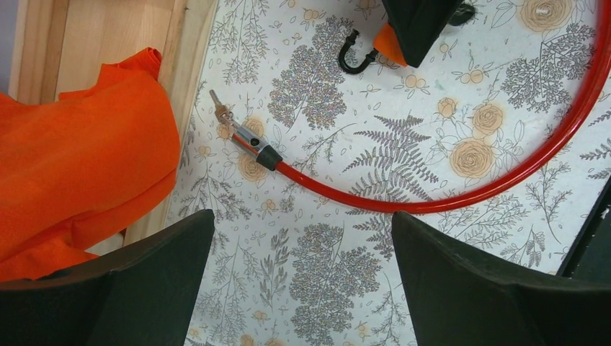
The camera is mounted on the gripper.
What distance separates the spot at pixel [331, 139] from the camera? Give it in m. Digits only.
0.344
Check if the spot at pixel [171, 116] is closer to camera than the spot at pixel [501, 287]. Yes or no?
No
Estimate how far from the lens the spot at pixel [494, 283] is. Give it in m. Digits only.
0.068
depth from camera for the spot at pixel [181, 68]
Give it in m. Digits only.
0.344
